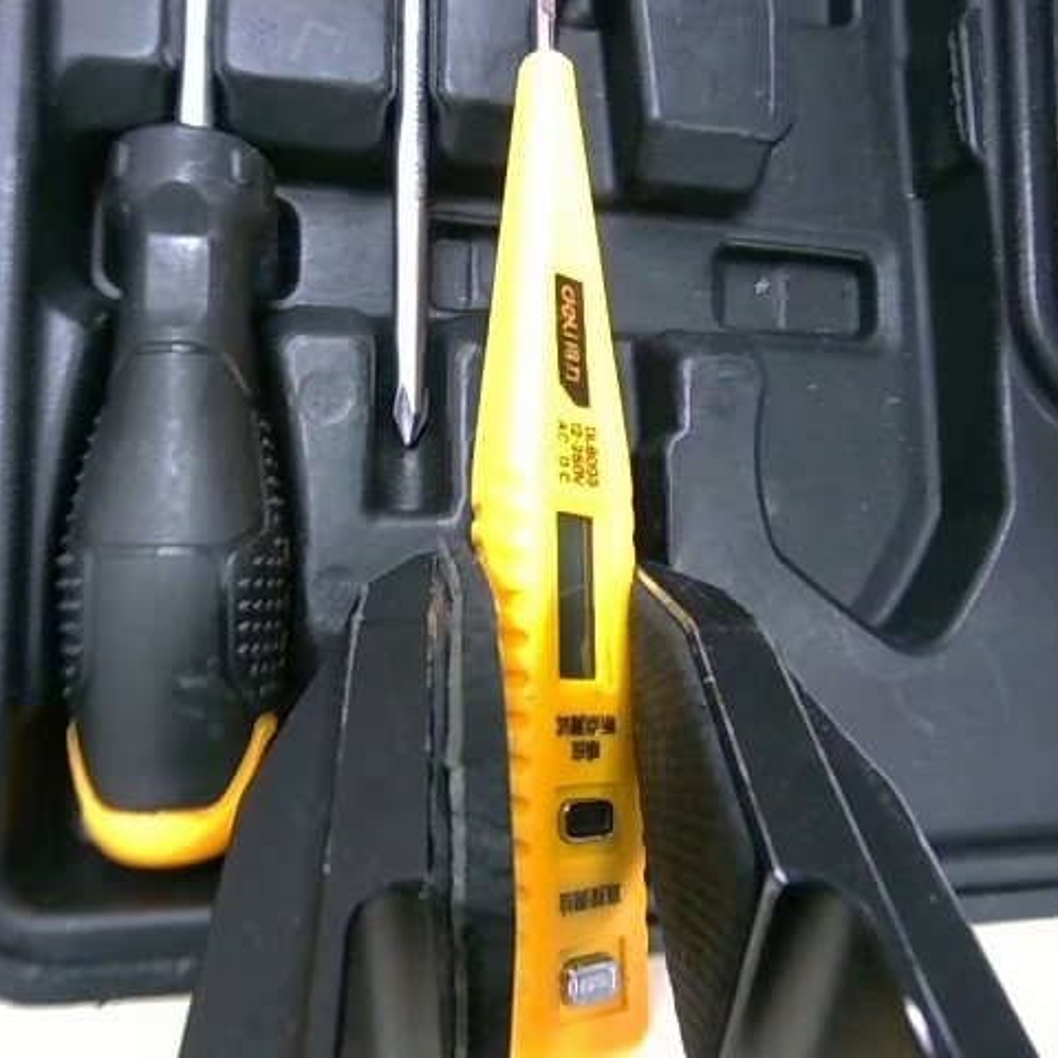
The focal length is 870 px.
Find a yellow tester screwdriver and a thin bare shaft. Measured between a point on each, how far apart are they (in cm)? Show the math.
Yellow tester screwdriver: pixel (563, 497), depth ≈ 9.4 cm
Thin bare shaft: pixel (411, 241), depth ≈ 10.8 cm
Offset in the image plane ≈ 3.7 cm
Depth offset = 10.8 − 9.4 = 1.4 cm
Total distance = √(offset in the image plane² + depth offset²) = √(3.7² + 1.4²) = 4.0 cm
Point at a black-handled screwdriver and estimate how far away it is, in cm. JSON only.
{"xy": [173, 576], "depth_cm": 8.8}
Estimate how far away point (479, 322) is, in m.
0.11
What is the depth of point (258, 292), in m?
0.10
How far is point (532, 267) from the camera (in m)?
0.10
